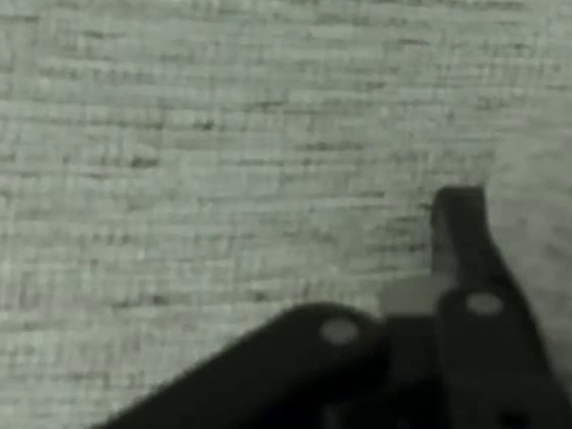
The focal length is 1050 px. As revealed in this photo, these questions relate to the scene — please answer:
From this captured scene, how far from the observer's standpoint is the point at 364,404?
12.2 cm

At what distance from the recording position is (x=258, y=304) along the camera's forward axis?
16.3 cm

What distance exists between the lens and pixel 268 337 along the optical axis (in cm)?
12.1

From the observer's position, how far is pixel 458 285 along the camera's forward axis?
13.4 cm

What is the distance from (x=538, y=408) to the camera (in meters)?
0.102

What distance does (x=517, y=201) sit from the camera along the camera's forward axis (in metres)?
0.133
